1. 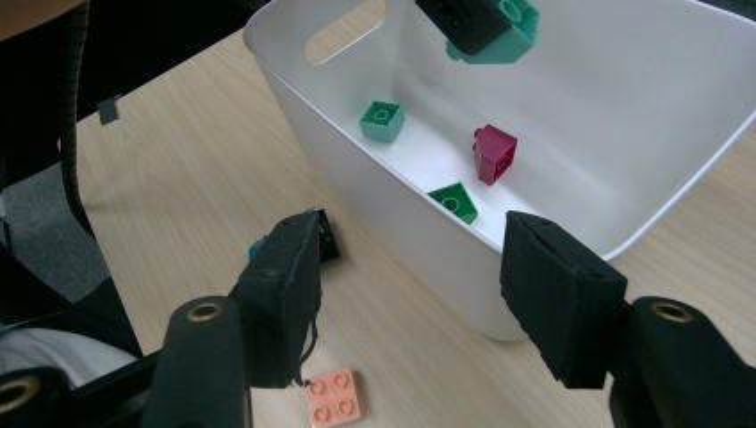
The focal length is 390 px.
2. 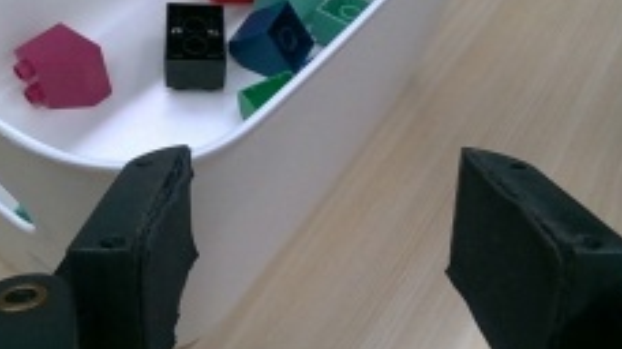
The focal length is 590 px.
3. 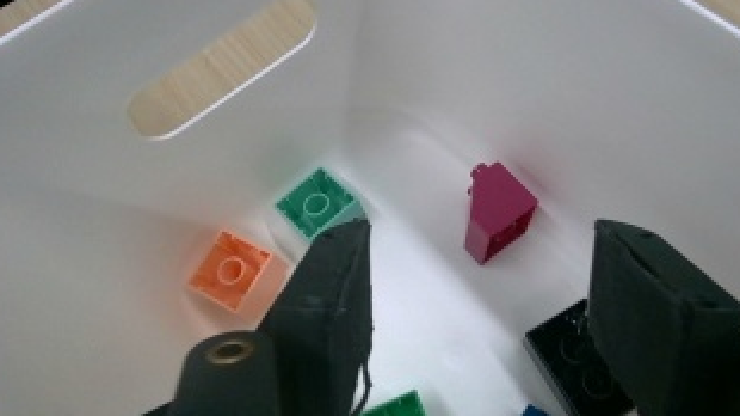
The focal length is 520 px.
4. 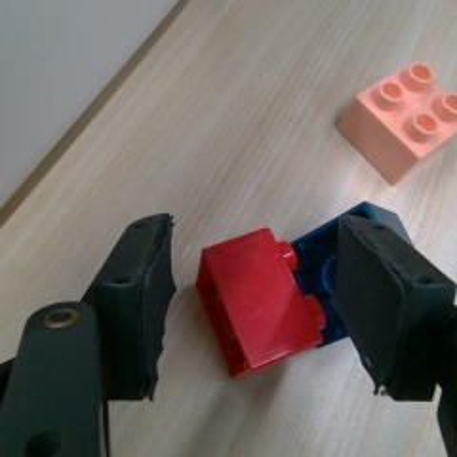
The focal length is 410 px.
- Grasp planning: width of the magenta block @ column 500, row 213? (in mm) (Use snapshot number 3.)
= 35
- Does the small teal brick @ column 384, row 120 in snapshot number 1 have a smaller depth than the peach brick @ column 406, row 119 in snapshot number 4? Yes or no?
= No.
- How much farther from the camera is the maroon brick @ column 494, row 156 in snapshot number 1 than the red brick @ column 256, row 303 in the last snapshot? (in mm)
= 209
